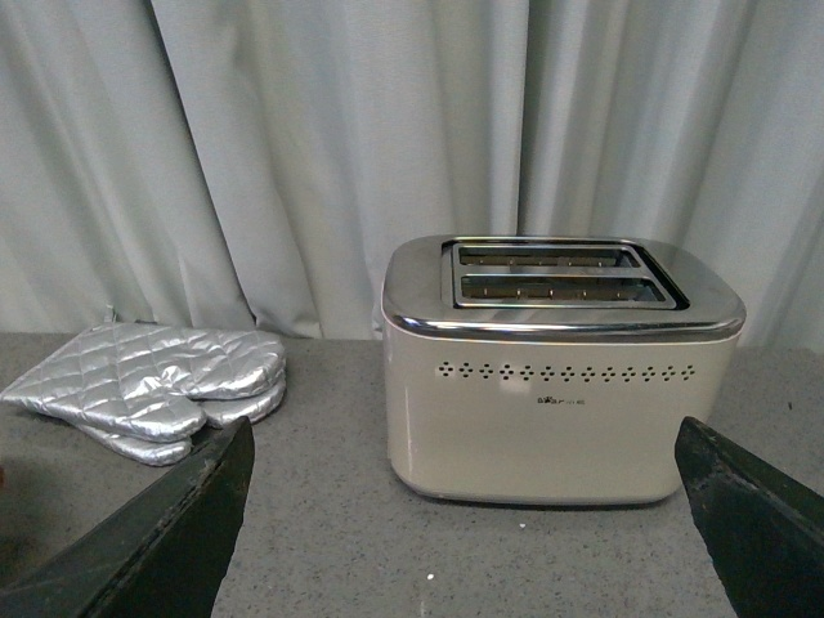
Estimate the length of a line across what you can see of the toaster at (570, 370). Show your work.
Real size ≈ 23.1 cm
Endpoints: (385, 366), (723, 375)
Size in pixels = √((723 − 385)² + (375 − 366)²) = 338 px
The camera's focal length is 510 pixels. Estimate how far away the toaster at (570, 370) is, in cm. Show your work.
Distance from the camera = focal length × real size ÷ size in pixels = 510 × 23.1 ÷ 338 = 34.9 cm
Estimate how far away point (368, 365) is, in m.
0.591
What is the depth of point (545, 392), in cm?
34.4
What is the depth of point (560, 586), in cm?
36.1
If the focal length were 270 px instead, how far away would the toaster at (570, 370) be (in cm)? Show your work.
Distance from the camera = focal length × real size ÷ size in pixels = 270 × 23.1 ÷ 338 = 18.5 cm
